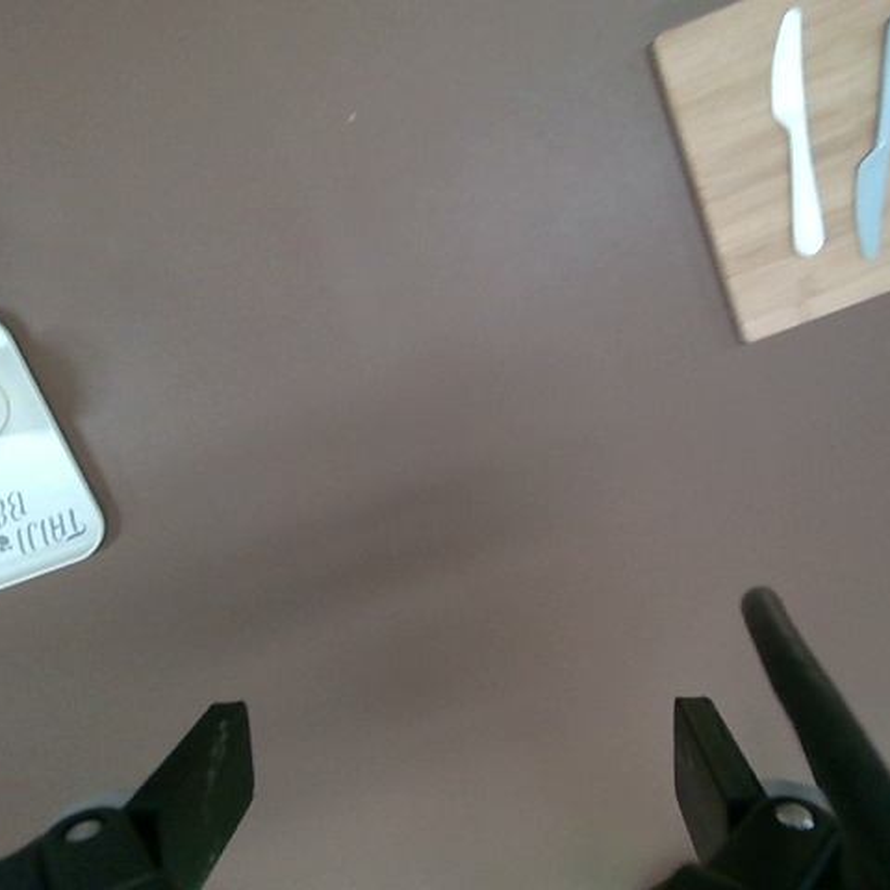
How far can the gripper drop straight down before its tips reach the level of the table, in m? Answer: ~0.437 m
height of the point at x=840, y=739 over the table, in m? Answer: ~0.479 m
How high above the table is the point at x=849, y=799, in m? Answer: ~0.492 m
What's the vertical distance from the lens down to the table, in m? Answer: ~0.584 m
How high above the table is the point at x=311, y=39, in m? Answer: ~0.000 m
